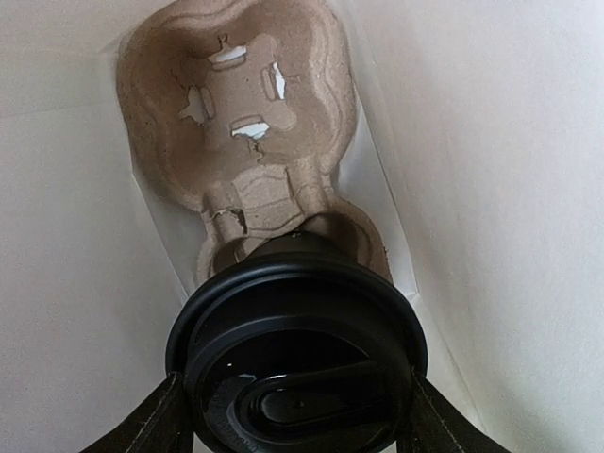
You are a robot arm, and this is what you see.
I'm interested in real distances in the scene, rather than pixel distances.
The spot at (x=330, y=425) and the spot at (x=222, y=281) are 5.0 cm apart.
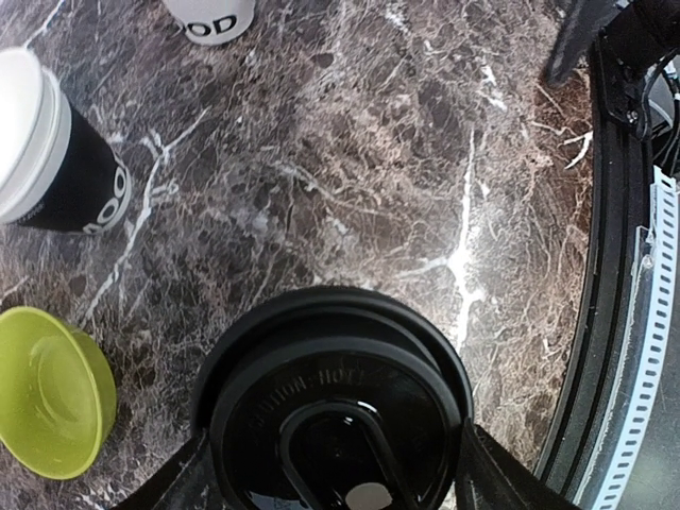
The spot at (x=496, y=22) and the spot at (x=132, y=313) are 38.6 cm apart.
